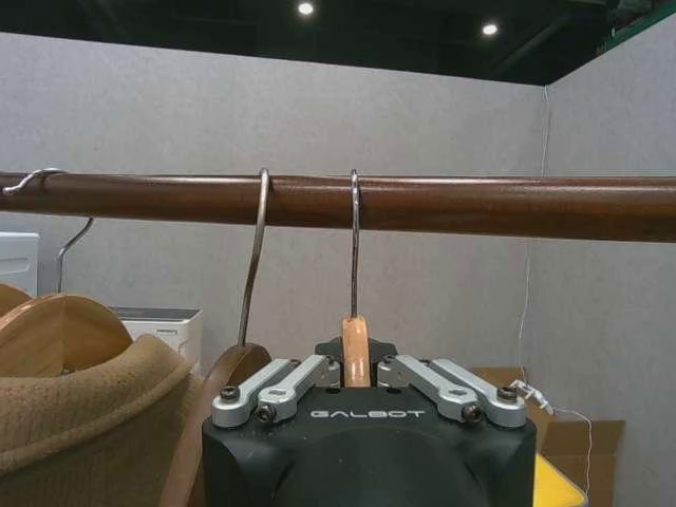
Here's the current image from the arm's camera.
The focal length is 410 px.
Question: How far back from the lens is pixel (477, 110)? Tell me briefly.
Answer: The camera is 102.4 centimeters from pixel (477, 110).

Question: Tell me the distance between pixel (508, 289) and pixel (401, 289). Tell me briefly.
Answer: That's roughly 27.8 centimeters.

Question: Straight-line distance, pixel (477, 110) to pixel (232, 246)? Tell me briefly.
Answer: Somewhere around 68.3 centimeters.

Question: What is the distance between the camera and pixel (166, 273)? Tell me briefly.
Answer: It's about 95.3 centimeters away.

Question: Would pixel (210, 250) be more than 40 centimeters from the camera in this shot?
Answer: yes

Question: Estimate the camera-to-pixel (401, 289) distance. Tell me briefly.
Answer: Close to 100.9 centimeters.

